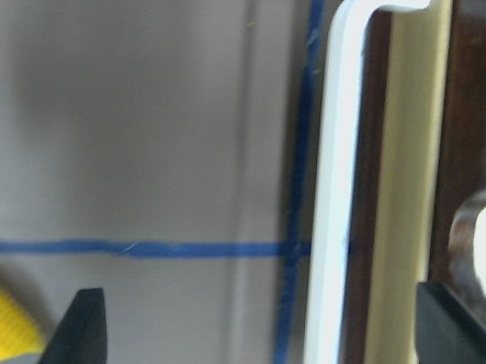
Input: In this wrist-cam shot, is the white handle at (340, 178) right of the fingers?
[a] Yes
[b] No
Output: [a] Yes
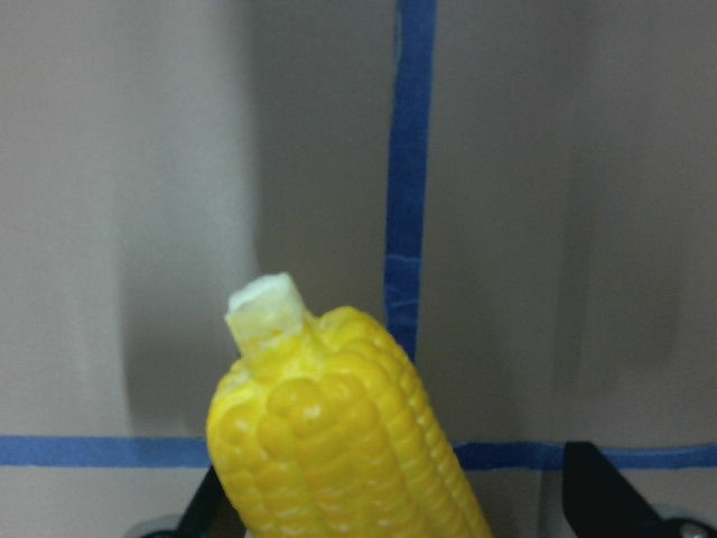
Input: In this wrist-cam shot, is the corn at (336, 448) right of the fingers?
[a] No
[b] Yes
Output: [a] No
